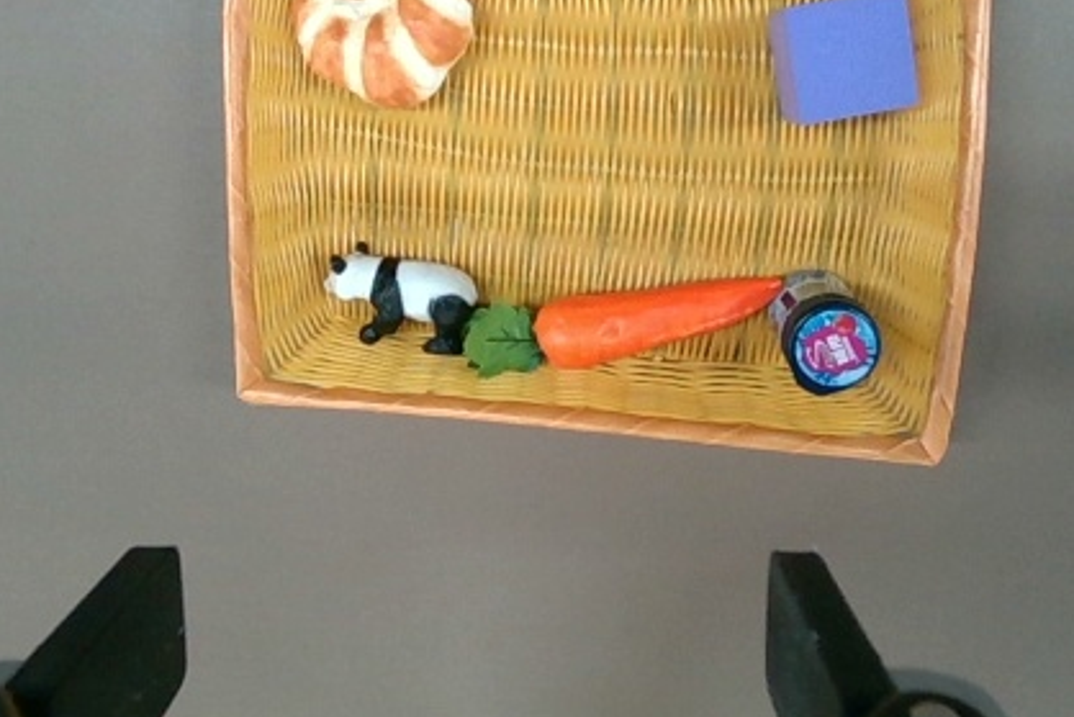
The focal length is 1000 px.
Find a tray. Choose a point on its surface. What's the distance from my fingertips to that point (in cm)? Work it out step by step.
Where the fingertips would meet: at (475, 611), depth ≈ 16.4 cm
Tray: at (237, 173), depth ≈ 55.0 cm
Forward = object depth - fingertip depth = 55.0 - 16.4 = 38.6 cm
Right of the fingertips ≈ -15.5 cm
Down from the fingertips ≈ -9.6 cm
Straight-line distance = sqrt(forward^2 + right^2 + down^2) = sqrt(38.6^2 + (-15.5)^2 + (-9.6)^2) = 42.7 cm
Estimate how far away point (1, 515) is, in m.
0.66
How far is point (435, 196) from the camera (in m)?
0.60
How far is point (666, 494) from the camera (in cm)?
61.4
